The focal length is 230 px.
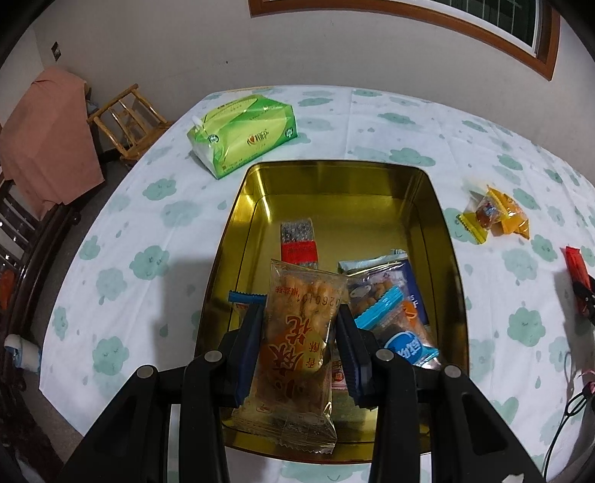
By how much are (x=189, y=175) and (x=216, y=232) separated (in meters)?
0.128

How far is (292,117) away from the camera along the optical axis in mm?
293

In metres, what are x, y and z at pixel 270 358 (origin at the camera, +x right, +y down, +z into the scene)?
(-0.013, 0.056, 0.102)

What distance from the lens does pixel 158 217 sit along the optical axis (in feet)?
0.877

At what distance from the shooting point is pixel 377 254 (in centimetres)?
20.9

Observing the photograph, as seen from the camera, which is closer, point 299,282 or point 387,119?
point 299,282

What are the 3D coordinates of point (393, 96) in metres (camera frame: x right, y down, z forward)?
(0.208, -0.319, 0.411)

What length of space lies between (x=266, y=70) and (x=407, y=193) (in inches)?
44.71

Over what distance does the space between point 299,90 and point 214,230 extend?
39.6cm

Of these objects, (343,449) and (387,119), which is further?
(387,119)

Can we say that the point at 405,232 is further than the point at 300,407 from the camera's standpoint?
Yes

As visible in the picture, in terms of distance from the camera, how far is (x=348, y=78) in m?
0.910

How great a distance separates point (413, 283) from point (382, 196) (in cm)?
10.6

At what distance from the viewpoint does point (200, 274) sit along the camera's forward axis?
21.5cm

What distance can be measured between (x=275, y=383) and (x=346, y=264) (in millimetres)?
121

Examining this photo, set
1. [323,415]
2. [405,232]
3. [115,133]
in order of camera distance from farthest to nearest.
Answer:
[115,133]
[405,232]
[323,415]

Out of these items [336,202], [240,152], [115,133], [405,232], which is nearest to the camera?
[405,232]

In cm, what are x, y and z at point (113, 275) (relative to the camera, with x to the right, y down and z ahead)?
(-23.2, 3.9, 22.6)

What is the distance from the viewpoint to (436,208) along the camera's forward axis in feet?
0.579

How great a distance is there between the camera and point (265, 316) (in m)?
0.112

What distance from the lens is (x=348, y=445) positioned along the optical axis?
12.1cm

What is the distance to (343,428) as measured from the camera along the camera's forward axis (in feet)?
0.427
